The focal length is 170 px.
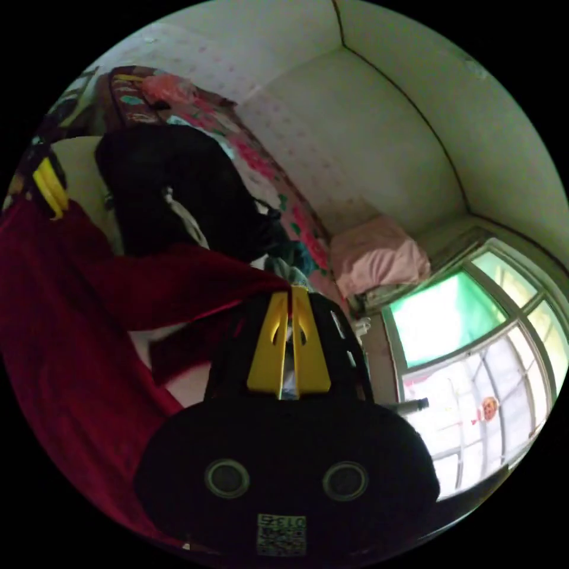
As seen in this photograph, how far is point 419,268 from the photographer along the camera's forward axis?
1.224 m

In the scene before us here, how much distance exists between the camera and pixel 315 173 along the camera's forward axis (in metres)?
1.530

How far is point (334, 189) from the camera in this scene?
157.4 centimetres

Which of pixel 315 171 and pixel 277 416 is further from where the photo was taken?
pixel 315 171

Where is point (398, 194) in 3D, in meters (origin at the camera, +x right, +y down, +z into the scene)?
(1.184, -0.997, 1.382)

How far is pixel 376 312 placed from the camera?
1.361m

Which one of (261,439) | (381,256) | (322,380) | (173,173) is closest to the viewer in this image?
(261,439)

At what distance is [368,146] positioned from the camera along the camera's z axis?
1212mm

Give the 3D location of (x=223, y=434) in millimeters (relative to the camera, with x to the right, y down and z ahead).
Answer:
(-20, 45, 38)

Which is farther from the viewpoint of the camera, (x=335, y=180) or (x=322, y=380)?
(x=335, y=180)

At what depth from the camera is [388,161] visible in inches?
48.40

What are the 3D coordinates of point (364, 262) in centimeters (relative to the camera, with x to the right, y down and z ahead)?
(64.4, -21.3, 128.2)

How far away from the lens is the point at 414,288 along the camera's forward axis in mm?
1277

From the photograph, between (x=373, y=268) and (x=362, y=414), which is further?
(x=373, y=268)

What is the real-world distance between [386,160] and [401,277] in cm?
121.0

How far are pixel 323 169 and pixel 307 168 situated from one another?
0.580ft

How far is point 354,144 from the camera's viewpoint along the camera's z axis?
124.4 cm

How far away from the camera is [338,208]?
1680mm

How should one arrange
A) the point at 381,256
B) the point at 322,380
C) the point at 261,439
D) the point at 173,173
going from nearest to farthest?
the point at 261,439 < the point at 322,380 < the point at 173,173 < the point at 381,256

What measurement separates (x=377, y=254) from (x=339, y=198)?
0.810 m

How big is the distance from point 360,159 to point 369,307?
1.493 m

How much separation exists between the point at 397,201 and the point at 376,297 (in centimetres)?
109.3

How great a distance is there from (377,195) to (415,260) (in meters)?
0.801
